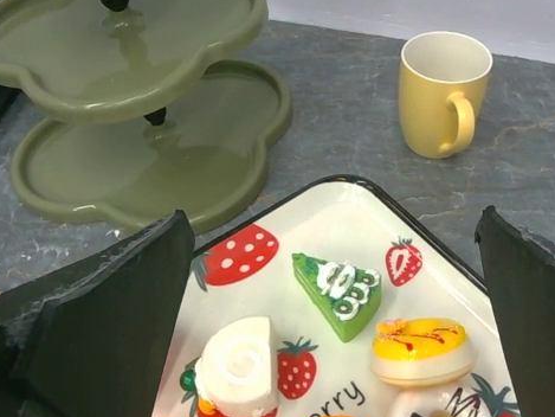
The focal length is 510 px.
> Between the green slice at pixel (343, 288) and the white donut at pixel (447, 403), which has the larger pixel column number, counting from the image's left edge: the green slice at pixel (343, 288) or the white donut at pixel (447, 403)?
the white donut
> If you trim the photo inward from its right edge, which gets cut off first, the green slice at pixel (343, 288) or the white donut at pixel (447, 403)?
the white donut
